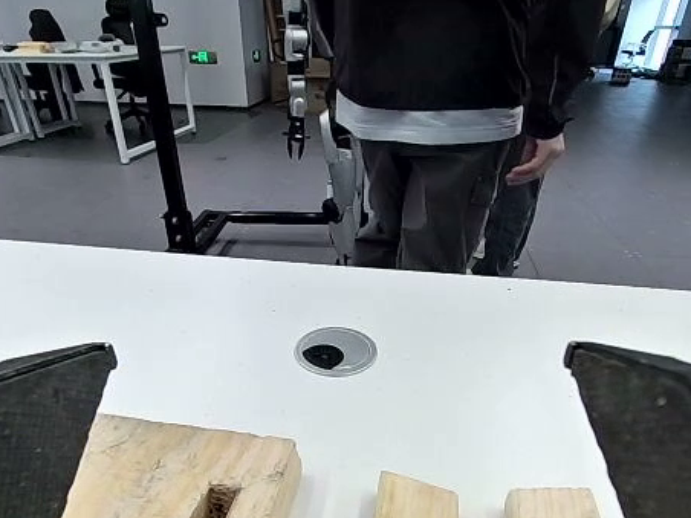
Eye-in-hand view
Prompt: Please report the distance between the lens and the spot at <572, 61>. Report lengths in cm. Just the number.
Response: 87.5

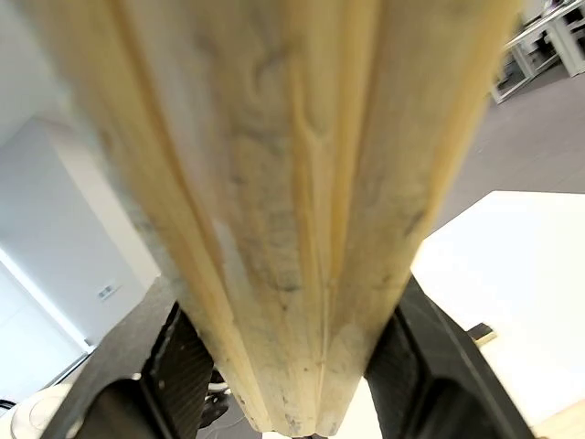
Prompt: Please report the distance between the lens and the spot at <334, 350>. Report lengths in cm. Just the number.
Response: 6.5

